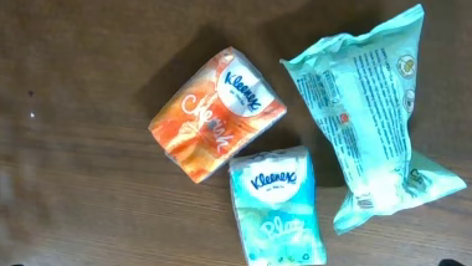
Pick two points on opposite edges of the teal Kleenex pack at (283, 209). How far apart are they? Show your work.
Actual size ≈ 5.0 cm
Edges: (236, 217), (313, 205)
Size in pixels = √((313 − 236)² + (217 − 205)²) = 78 px
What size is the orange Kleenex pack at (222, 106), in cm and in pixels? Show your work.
Actual size ≈ 7.6 cm
Edges: (167, 152), (260, 76)
Size in pixels = √((260 − 167)² + (152 − 76)²) = 120 px
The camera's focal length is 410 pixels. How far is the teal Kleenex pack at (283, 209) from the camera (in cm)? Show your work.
Distance from the camera = focal length × actual size / size in pixels = 410 × 5.0 / 78 = 26.3 cm
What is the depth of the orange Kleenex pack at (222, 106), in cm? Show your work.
Distance from the camera = focal length × actual size / size in pixels = 410 × 7.6 / 120 = 26.0 cm
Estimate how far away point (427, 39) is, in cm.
25.7
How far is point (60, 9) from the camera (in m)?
0.272
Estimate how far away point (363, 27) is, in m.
0.258
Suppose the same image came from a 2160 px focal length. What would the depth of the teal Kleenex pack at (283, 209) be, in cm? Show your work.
Distance from the camera = focal length × actual size / size in pixels = 2160 × 5.0 / 78 = 138.5 cm
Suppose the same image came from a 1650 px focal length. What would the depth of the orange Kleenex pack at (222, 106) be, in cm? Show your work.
Distance from the camera = focal length × actual size / size in pixels = 1650 × 7.6 / 120 = 104.5 cm
